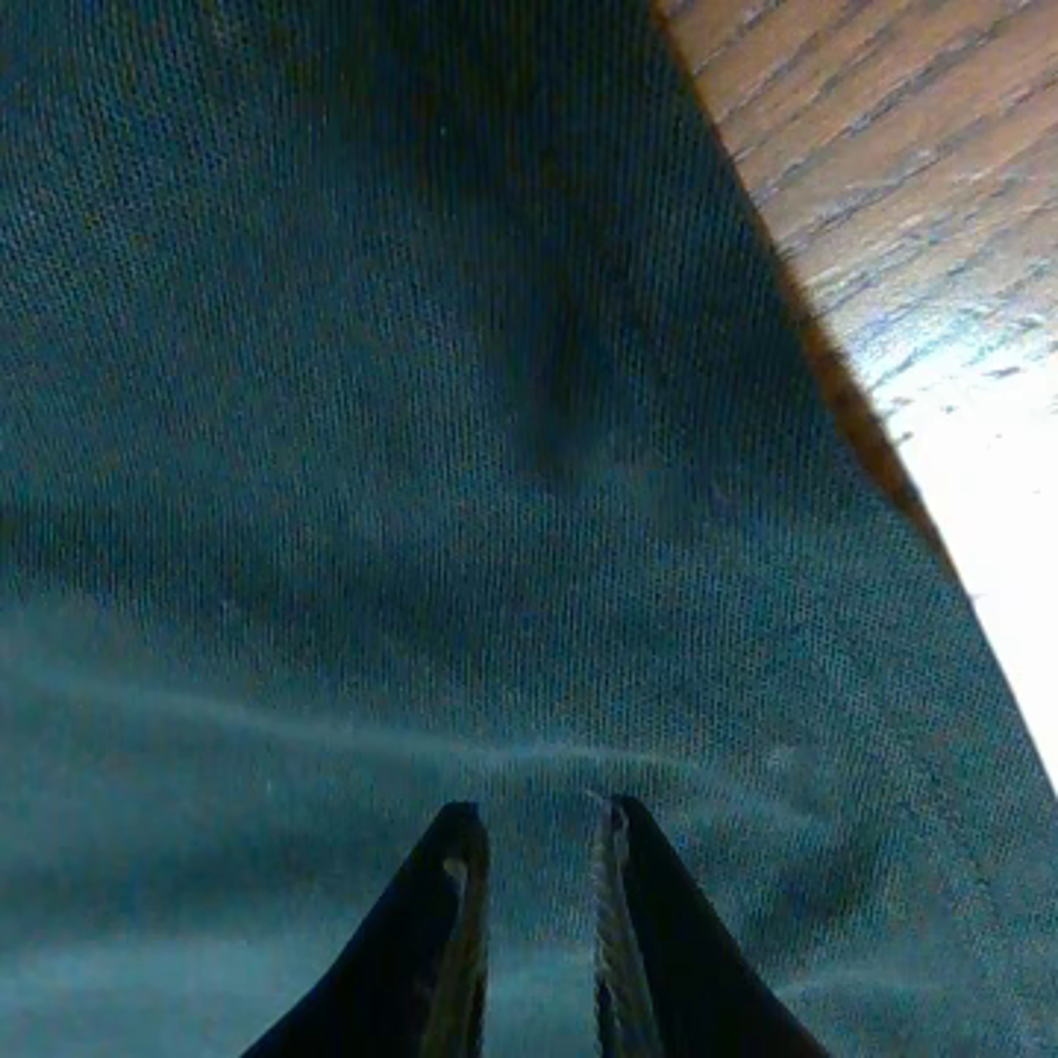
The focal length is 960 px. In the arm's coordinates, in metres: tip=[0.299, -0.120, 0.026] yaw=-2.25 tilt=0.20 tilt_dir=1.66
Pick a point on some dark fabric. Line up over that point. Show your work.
Dark fabric: pixel (248, 498)
Where the gripper would land: (585, 643)
Gap right in the picture ~ -0.044 m
Gap up in the picture ~ 0.017 m
Picture right, in the arm's axes = (cos(yaw), sin(yaw)) = (cos(-2.25), sin(-2.25)) = (-0.628, -0.778)
Picture up, in the arm's axes = (-sin(yaw), cos(yaw)) = (0.778, -0.628)
Move = gap right * picture right + gap up * picture up = -0.044 * (-0.628, -0.778) + 0.017 * (0.778, -0.628) = (0.041, 0.024) m
Target = tip + move = (0.299, -0.120) + (0.041, 0.024) = (0.340, -0.096) m
Length of the move = sqrt(0.041**2 + 0.024**2) = 0.048 m
Lined up before moving (within 0.02 m)? 0.048 >= 0.02, so no
